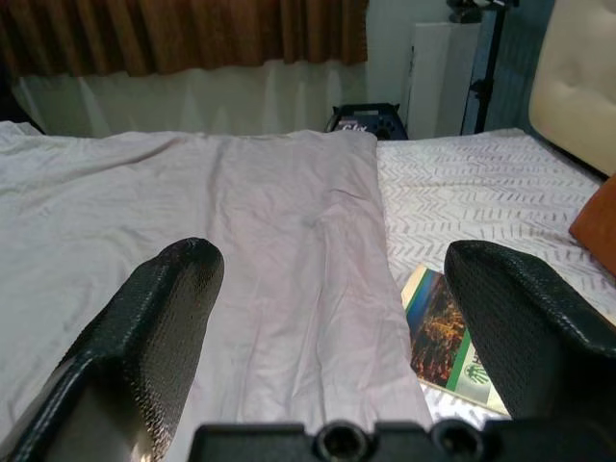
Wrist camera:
How far off is the spot at pixel [292, 265] from whoever took this picture? I need it in centimeters. Reply in plain English. -> The spot at pixel [292, 265] appears at a camera distance of 59.6 centimeters.
Can you measure the spot at pixel [311, 424] to the spot at pixel [111, 430]? I need it in centimeters. Reply in plain English. -> distance from the spot at pixel [311, 424] to the spot at pixel [111, 430] is roughly 38.2 centimeters
What's the camera depth reading for the spot at pixel [89, 173]? I need it in centimeters. Reply in plain English. -> The spot at pixel [89, 173] has a depth from the camera of 96.1 centimeters.
Can you see whether the spot at pixel [164, 334] or the spot at pixel [327, 157] is farther from the camera? Reply in plain English. -> Out of the spot at pixel [164, 334] and the spot at pixel [327, 157], the one further from the camera is the spot at pixel [327, 157].
